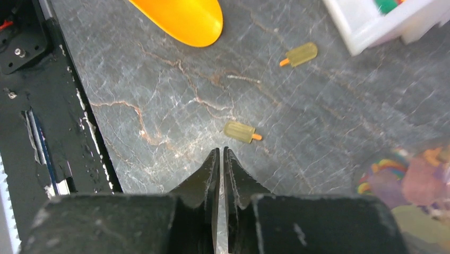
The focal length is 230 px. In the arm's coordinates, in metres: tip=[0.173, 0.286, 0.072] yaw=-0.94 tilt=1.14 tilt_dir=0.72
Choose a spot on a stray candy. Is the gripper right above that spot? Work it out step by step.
Stray candy: at (240, 132)
Spot straight below the gripper: (235, 162)
Error right in the image ≈ 0.005 m
Error up in the image ≈ 0.027 m
Image right, in the arm's axes = (cos(yaw), sin(yaw)) = (cos(-0.94), sin(-0.94)) = (0.590, -0.808)
Image up, in the arm's axes = (-sin(yaw), cos(yaw)) = (0.808, 0.590)
Move = error right × image right + error up × image up = 0.005 × (0.590, -0.808) + 0.027 × (0.808, 0.590) = (0.025, 0.012) m
Target = tip + move = (0.173, 0.286) + (0.025, 0.012) = (0.198, 0.298) m
Length of the move = √(0.025² + 0.012²) = 0.028 m
Lined up (within 0.02 m)? 0.028 ≥ 0.02, so no
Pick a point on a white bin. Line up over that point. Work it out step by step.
White bin: at (366, 32)
Spot straight below the gripper: (235, 162)
Error right in the image ≈ 0.105 m
Error up in the image ≈ 0.088 m
Image right, in the arm's axes = (cos(yaw), sin(yaw)) = (cos(-0.94), sin(-0.94)) = (0.590, -0.808)
Image up, in the arm's axes = (-sin(yaw), cos(yaw)) = (0.808, 0.590)
Move = error right × image right + error up × image up = 0.105 × (0.590, -0.808) + 0.088 × (0.808, 0.590) = (0.133, -0.033) m
Target = tip + move = (0.173, 0.286) + (0.133, -0.033) = (0.306, 0.253) m
Length of the move = √(0.133² + (-0.033)²) = 0.137 m
Already lined up (within 0.02 m)? 0.137 ≥ 0.02, so no
